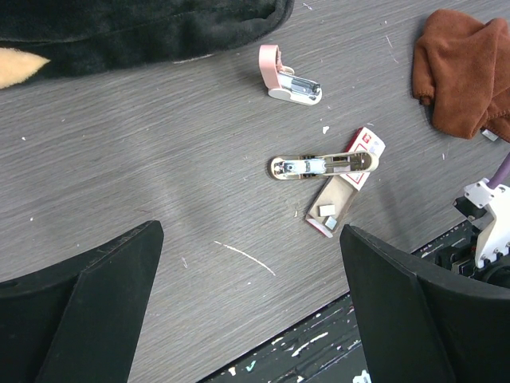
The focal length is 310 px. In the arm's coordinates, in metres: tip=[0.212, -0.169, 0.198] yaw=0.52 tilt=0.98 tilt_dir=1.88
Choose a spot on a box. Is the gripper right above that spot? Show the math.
Box: at (340, 189)
Spot straight below the gripper: (198, 219)
Offset right in the image ~ 0.167 m
Offset up in the image ~ 0.037 m
Image right, in the arm's axes = (cos(yaw), sin(yaw)) = (cos(0.52), sin(0.52)) = (0.868, 0.497)
Image up, in the arm's axes = (-sin(yaw), cos(yaw)) = (-0.497, 0.868)
Move = offset right * image right + offset up * image up = 0.167 * (0.868, 0.497) + 0.037 * (-0.497, 0.868) = (0.127, 0.115) m
Target = tip + move = (0.212, -0.169) + (0.127, 0.115) = (0.339, -0.054) m
Length of the move = sqrt(0.127**2 + 0.115**2) = 0.171 m
Lined up (within 0.02 m)? 0.171 >= 0.02, so no
